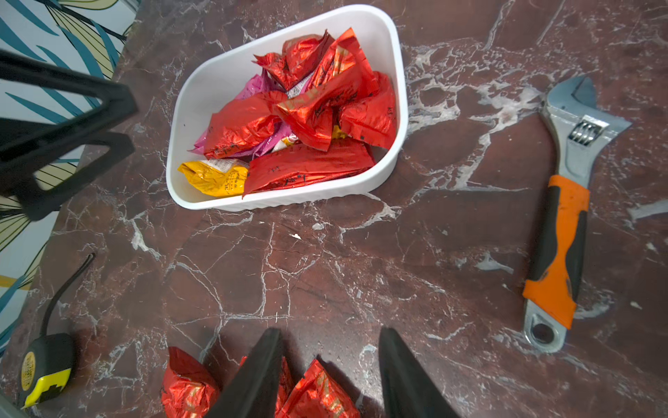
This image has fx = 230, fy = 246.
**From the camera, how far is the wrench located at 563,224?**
About 17.2 cm

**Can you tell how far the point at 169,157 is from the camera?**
About 25.2 cm

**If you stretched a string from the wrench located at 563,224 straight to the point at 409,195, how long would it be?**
About 11.1 cm

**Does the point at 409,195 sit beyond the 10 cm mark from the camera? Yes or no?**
Yes

